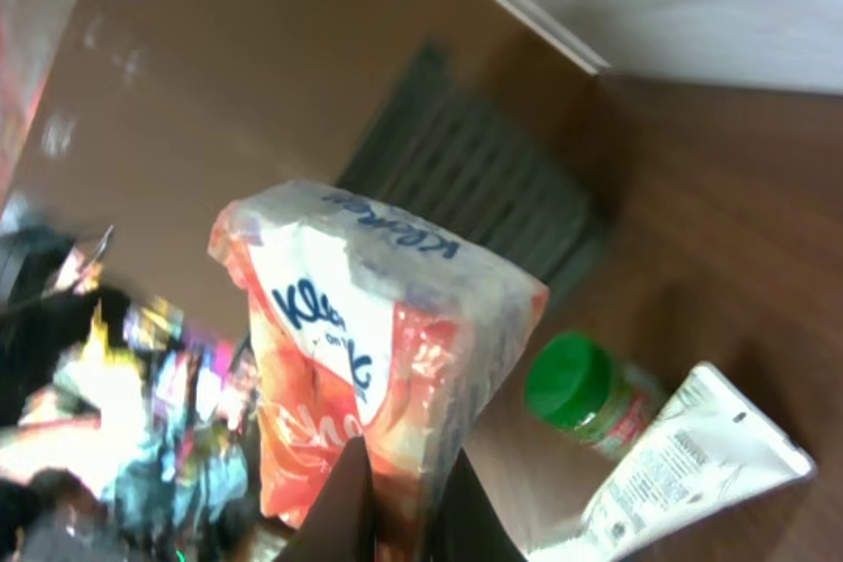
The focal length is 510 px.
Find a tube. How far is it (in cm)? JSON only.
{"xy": [711, 455], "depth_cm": 28.9}
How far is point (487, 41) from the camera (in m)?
0.817
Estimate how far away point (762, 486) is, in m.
0.274
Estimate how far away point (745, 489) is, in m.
0.276
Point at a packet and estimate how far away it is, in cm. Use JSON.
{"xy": [395, 313], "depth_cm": 6.8}
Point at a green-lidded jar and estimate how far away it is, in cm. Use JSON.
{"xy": [594, 397], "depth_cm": 33.6}
